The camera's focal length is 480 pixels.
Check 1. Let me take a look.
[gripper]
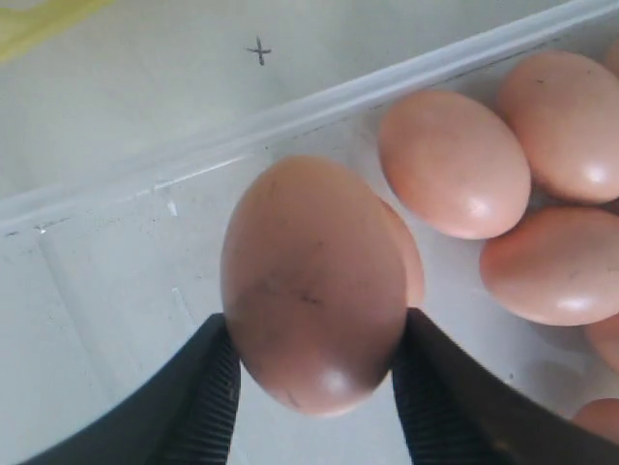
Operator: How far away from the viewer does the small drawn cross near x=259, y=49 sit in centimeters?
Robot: Roughly 18.3 cm.
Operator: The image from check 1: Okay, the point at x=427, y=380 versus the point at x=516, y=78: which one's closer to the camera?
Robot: The point at x=427, y=380.
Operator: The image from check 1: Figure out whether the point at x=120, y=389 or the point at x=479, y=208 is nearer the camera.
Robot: The point at x=120, y=389.
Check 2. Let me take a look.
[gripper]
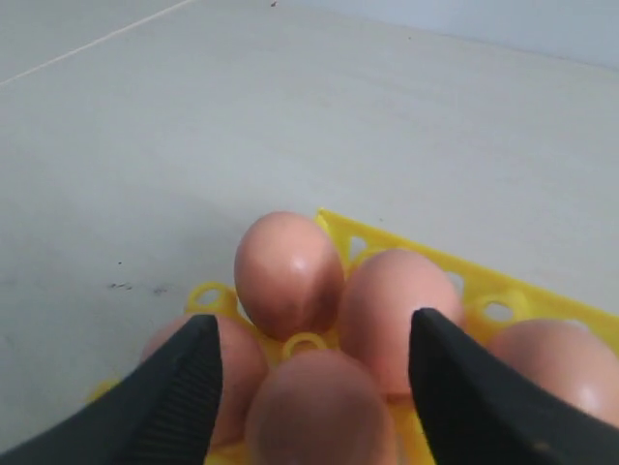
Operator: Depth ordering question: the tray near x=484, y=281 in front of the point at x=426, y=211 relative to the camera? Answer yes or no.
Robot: Yes.
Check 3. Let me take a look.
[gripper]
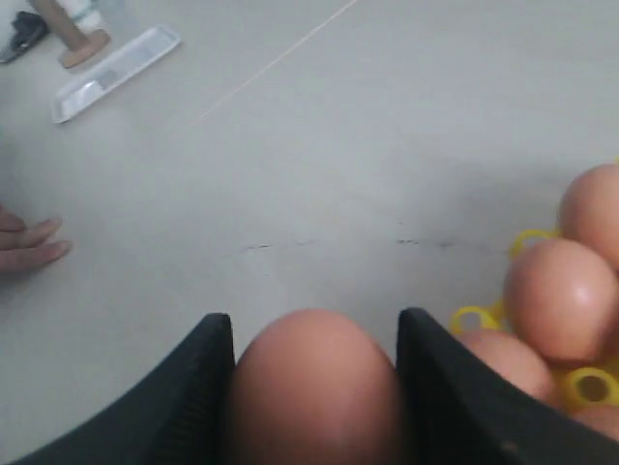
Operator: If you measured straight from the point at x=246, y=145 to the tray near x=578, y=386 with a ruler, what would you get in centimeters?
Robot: Roughly 38.2 cm.
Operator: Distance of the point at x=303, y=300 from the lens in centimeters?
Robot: Roughly 31.3 cm.
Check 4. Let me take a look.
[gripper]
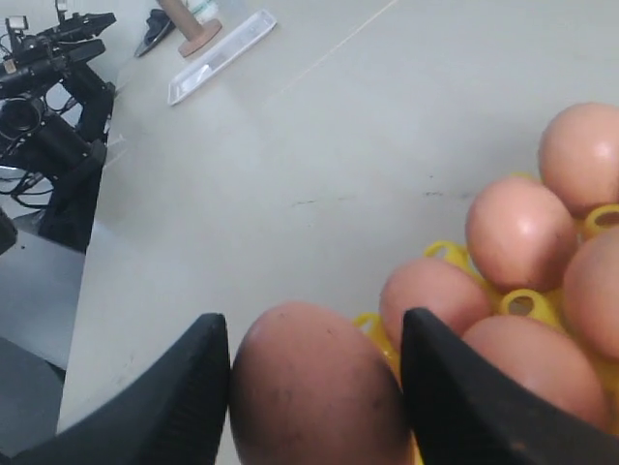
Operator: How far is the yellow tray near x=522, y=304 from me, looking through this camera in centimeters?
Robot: Roughly 18.2 cm.
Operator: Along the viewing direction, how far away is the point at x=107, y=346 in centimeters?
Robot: Roughly 43.6 cm.
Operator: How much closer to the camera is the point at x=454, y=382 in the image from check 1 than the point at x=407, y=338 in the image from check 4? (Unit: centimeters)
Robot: 2.1 cm.
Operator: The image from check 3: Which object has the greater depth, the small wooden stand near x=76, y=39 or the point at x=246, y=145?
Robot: The small wooden stand near x=76, y=39.
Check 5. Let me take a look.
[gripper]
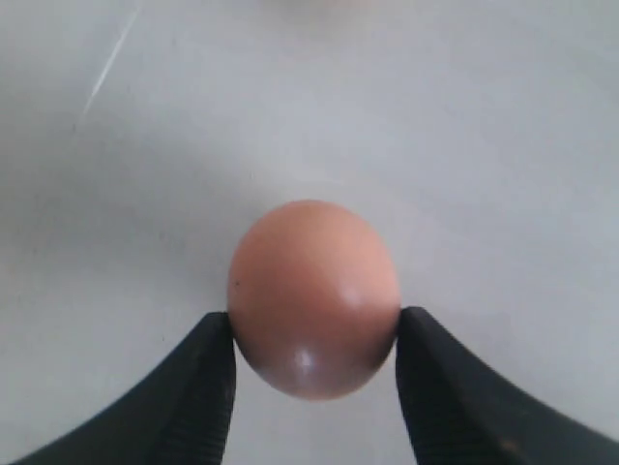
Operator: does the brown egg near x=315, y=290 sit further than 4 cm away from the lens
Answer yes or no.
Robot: Yes.
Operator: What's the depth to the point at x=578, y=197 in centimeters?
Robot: Roughly 15.0 cm.
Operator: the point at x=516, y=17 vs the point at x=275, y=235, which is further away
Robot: The point at x=516, y=17.
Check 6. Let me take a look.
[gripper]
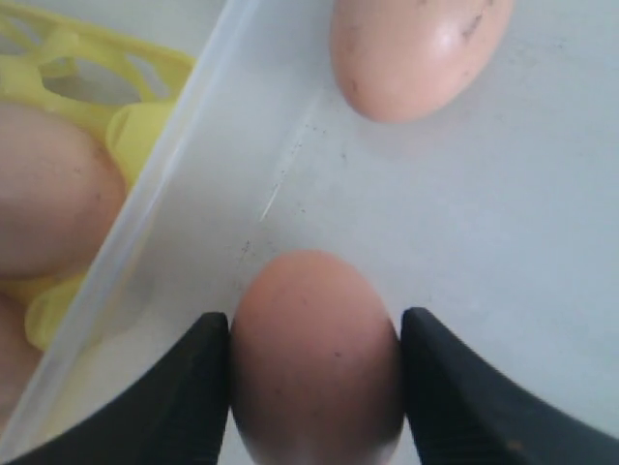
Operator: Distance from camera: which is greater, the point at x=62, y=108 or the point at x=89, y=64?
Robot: The point at x=89, y=64.
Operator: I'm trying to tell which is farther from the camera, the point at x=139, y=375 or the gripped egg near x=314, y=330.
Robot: The point at x=139, y=375.
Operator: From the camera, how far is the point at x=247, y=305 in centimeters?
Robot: Roughly 11.0 cm.
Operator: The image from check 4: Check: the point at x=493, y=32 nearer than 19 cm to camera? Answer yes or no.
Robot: No.
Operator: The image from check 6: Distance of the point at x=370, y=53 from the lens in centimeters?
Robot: Roughly 11.3 cm.
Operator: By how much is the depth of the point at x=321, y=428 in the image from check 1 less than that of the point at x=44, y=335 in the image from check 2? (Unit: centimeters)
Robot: 4.8 cm.
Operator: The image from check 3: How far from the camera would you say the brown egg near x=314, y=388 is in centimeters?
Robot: Roughly 8.9 cm.
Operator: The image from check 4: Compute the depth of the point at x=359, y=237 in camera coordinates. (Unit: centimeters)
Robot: Roughly 33.6 cm.
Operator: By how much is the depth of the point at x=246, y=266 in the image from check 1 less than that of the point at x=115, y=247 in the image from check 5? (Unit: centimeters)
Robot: 4.7 cm.
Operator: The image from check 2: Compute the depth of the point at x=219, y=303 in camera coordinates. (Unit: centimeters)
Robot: Roughly 18.3 cm.
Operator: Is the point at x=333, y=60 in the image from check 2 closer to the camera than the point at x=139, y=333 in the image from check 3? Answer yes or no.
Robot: No.
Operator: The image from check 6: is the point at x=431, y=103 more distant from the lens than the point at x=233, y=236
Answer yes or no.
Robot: No.
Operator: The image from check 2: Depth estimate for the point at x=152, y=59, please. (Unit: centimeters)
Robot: Roughly 48.6 cm.
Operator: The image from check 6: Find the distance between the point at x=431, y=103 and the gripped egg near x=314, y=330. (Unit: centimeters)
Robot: Roughly 6.3 cm.
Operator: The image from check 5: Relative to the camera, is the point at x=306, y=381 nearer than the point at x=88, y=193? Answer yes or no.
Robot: Yes.
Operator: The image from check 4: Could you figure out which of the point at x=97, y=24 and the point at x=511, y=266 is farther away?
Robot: The point at x=97, y=24.
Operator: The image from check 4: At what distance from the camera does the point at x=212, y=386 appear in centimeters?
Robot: Roughly 10.3 cm.
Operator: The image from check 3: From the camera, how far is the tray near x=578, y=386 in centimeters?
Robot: Roughly 16.7 cm.
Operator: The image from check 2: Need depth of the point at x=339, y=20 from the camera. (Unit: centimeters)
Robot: Roughly 49.5 cm.
